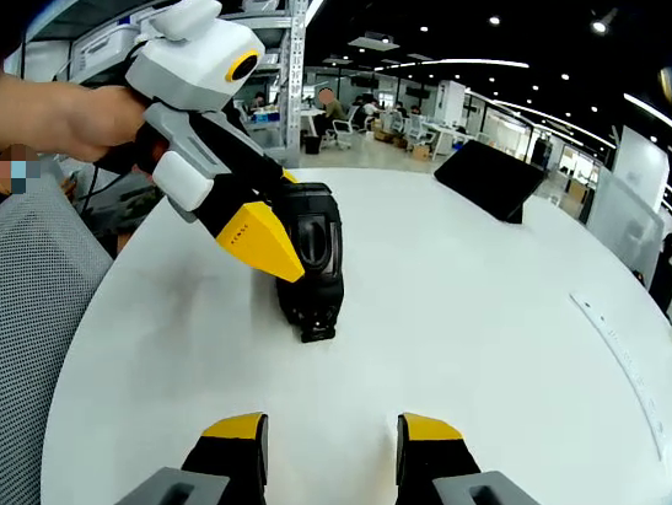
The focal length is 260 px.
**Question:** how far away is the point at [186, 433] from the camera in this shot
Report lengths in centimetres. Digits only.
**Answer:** 10.6

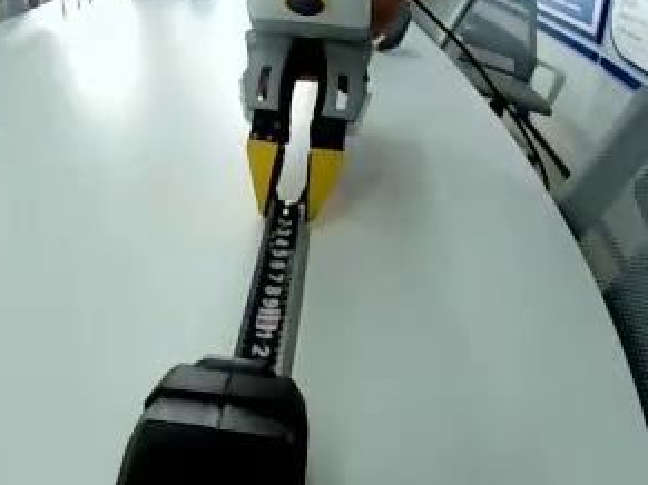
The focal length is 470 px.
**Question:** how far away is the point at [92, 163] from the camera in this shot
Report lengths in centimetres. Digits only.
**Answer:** 36.3

